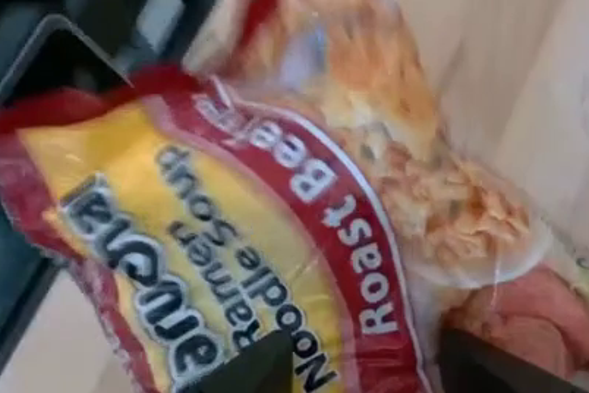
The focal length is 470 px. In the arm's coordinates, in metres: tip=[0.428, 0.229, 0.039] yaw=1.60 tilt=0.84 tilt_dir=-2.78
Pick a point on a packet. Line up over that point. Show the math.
Packet: pixel (274, 251)
Spot straight below the gripper: (366, 345)
Error right in the picture: about -0.014 m
Error up in the picture: about 0.017 m
Picture right, in the arm's axes = (cos(yaw), sin(yaw)) = (cos(1.60), sin(1.60)) = (-0.029, 1.000)
Picture up, in the arm's axes = (-sin(yaw), cos(yaw)) = (-1.000, -0.029)
Move = error right * picture right + error up * picture up = -0.014 * (-0.029, 1.000) + 0.017 * (-1.000, -0.029) = (-0.017, -0.014) m
New position = tip + move = (0.428, 0.229) + (-0.017, -0.014) = (0.411, 0.215) m
Distance to move = sqrt((-0.017)^2 + (-0.014)^2) = 0.022 m
Already lined up (within 0.02 m)? 0.022 >= 0.02, so no
